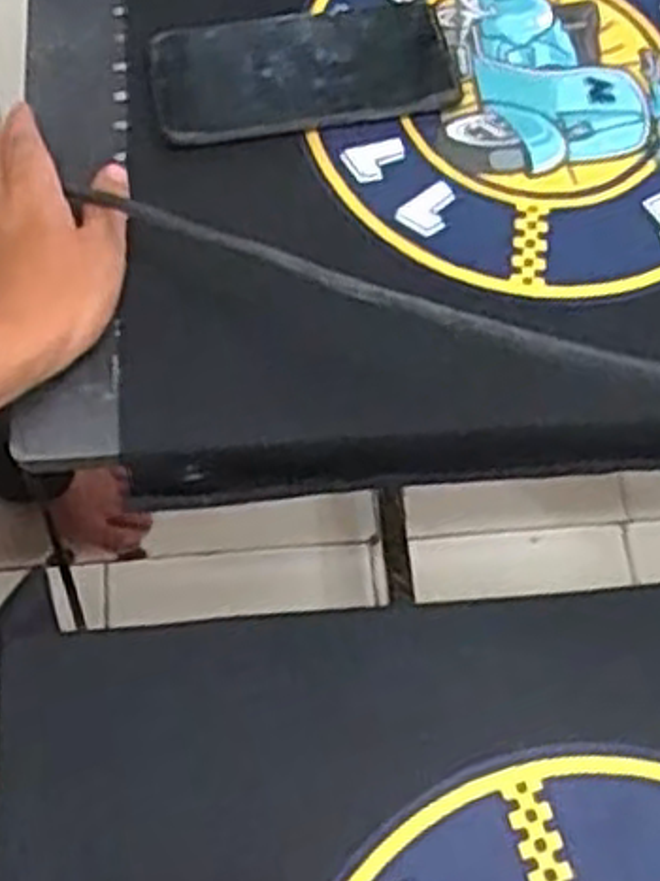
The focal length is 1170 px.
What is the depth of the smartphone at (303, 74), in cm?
62.6
